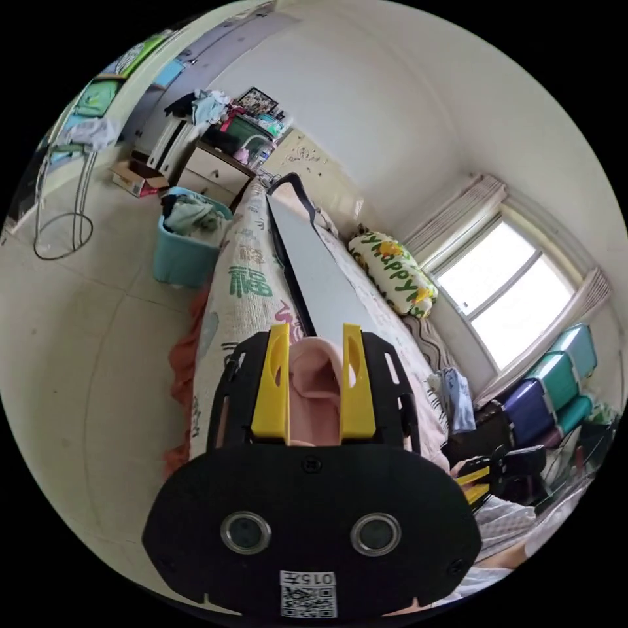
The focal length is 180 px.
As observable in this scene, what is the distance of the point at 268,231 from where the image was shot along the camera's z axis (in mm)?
714

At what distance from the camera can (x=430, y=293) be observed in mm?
1723

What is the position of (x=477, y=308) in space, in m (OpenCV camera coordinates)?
(2.039, -0.135, 1.819)

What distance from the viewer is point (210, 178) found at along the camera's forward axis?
1.142 metres

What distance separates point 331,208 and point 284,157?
87.4 cm

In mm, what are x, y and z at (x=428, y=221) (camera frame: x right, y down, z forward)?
(1647, -1446, 2206)

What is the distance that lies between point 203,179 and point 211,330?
1663 millimetres

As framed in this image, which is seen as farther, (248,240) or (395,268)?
(395,268)

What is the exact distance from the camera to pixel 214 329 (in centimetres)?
30.8

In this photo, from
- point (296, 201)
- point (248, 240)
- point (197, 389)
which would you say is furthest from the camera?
point (296, 201)

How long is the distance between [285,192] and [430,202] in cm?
240.2

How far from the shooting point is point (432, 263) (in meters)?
2.226

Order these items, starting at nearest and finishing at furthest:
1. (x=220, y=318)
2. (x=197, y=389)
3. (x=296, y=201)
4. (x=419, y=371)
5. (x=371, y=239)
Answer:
(x=197, y=389), (x=220, y=318), (x=419, y=371), (x=296, y=201), (x=371, y=239)

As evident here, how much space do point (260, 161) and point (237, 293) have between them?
1739 mm

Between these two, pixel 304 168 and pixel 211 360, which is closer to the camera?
pixel 211 360

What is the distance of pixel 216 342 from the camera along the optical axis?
28.9cm

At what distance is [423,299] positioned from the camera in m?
1.716

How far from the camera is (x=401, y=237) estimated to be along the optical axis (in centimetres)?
251.0

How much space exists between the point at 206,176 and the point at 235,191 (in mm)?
303

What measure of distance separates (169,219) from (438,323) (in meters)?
2.610

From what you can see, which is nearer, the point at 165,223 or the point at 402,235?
the point at 165,223

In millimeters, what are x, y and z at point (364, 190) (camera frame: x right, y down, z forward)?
(621, -1731, 2068)

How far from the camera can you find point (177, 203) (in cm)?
63.8
